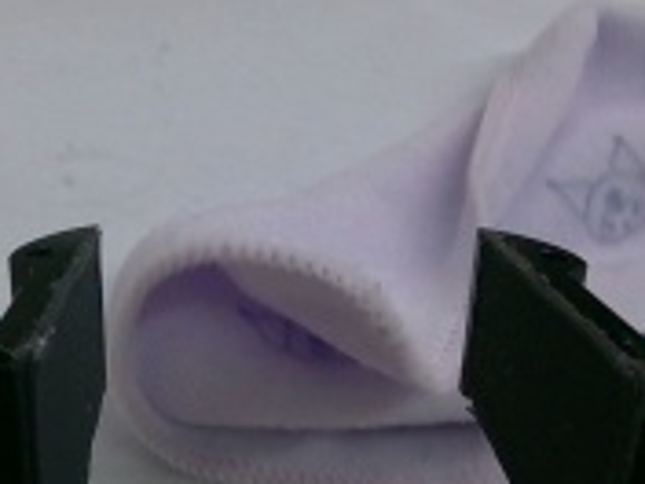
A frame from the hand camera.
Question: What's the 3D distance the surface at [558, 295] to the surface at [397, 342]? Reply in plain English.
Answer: I'd say 51 mm.

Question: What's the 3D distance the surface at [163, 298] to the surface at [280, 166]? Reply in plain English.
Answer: I'd say 81 mm.

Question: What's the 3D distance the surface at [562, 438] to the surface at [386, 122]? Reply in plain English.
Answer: I'd say 166 mm.

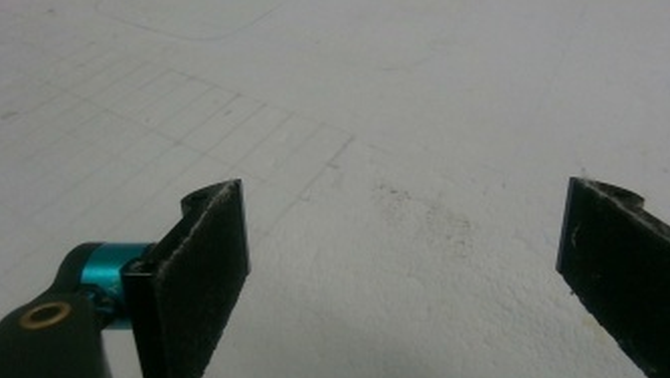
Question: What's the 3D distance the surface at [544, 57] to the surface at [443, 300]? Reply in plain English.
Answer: I'd say 185 mm.

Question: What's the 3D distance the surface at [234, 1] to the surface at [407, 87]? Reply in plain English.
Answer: I'd say 177 mm.

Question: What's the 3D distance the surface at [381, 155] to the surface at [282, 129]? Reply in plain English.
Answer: I'd say 56 mm.

